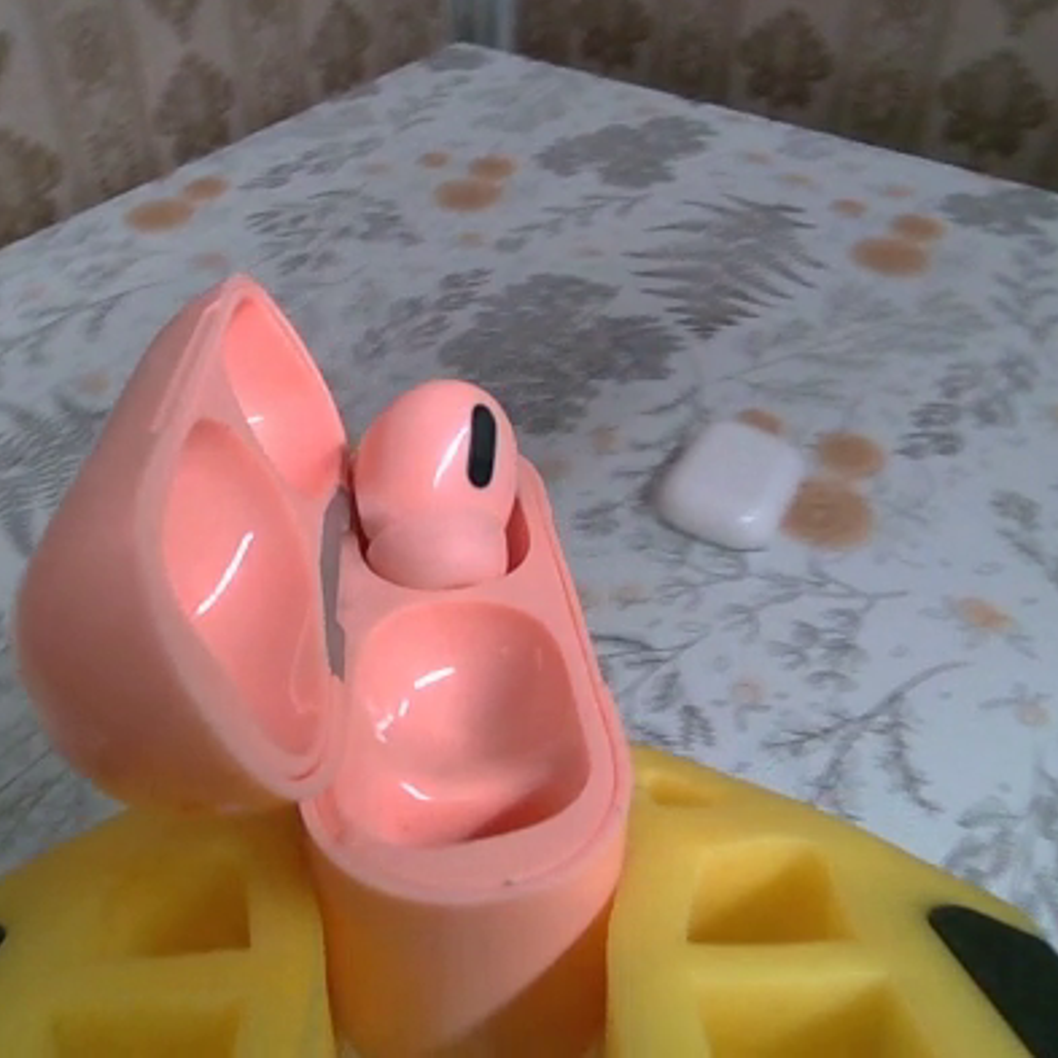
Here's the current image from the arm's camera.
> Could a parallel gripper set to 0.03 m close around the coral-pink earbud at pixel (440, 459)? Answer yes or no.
yes
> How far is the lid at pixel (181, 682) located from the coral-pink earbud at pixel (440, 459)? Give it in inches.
The distance separating the lid at pixel (181, 682) and the coral-pink earbud at pixel (440, 459) is roughly 1.6 in.
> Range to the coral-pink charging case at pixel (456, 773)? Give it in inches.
The depth of the coral-pink charging case at pixel (456, 773) is 2.9 in.
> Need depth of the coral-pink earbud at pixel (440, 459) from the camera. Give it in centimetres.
From the viewpoint of this photo, the coral-pink earbud at pixel (440, 459) is 8.9 cm away.
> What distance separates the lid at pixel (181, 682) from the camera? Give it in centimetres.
The distance between the lens and the lid at pixel (181, 682) is 5.3 cm.
